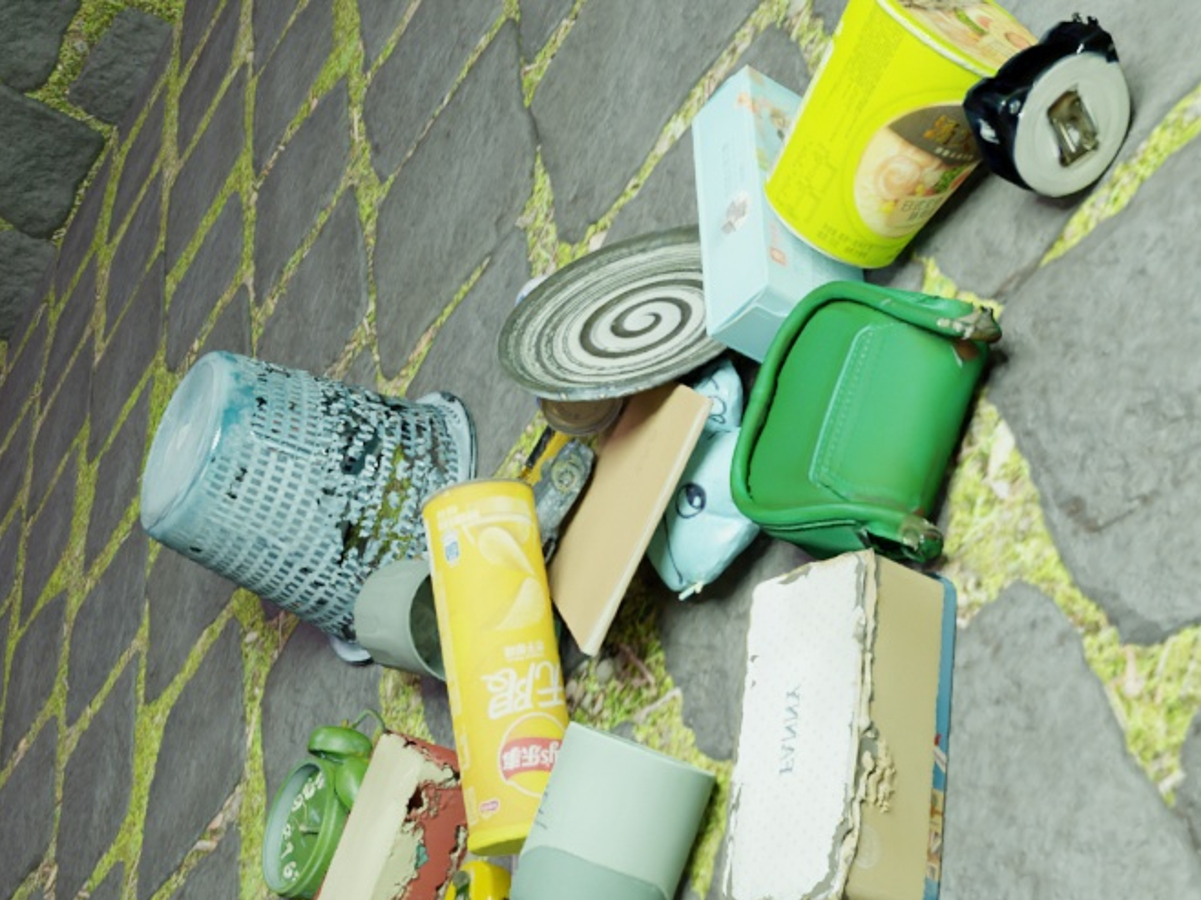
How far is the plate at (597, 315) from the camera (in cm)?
99.3
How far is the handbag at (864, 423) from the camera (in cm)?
80.3
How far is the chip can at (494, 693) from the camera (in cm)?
97.6
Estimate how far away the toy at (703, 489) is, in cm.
93.3
